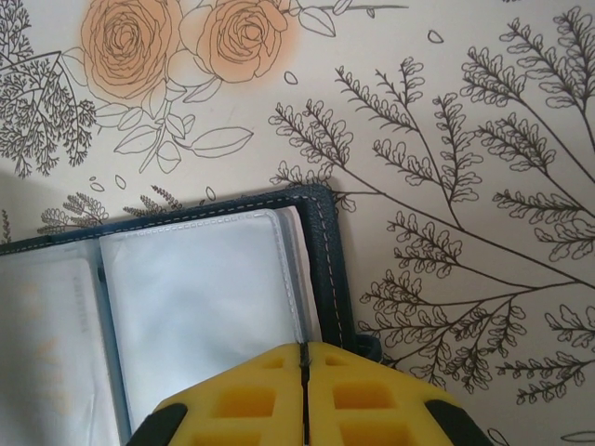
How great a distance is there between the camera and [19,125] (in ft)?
0.44

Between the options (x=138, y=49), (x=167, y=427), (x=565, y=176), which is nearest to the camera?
(x=167, y=427)

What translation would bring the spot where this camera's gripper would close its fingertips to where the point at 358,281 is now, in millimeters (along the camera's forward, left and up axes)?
(3, -14, 20)

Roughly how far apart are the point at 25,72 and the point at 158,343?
11.1 centimetres

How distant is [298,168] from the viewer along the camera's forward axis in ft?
0.33

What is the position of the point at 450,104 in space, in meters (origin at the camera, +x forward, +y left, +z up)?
(0.087, -0.036, 0.029)

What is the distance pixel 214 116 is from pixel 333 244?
0.171 feet

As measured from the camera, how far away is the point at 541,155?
0.08 metres

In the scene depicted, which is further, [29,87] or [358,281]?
[29,87]

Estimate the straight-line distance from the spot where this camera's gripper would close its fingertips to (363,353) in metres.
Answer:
0.01

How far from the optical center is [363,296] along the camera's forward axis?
96mm

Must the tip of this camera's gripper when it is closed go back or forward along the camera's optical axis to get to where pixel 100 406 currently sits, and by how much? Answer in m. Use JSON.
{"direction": "forward", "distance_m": 0.021}

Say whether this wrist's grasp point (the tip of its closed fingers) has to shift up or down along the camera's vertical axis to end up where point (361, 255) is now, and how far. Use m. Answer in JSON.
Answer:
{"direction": "up", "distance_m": 0.027}

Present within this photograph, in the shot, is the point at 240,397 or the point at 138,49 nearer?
the point at 240,397

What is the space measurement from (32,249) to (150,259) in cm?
5.0

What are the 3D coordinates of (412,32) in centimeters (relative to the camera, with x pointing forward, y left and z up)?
(8.9, -2.8, 4.7)

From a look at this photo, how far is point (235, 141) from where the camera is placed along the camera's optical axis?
0.10 metres

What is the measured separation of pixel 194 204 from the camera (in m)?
0.11

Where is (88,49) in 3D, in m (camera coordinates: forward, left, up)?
(0.121, 0.071, 0.058)

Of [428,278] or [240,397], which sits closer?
[240,397]

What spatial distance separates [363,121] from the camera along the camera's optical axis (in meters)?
0.09

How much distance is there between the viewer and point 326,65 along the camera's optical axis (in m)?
0.10

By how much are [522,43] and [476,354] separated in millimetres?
74

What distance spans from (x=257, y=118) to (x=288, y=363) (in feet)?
0.21

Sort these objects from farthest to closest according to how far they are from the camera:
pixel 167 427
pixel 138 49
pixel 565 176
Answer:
pixel 138 49, pixel 565 176, pixel 167 427

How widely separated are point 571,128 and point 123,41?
0.13 m

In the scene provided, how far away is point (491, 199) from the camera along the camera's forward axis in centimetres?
8.5
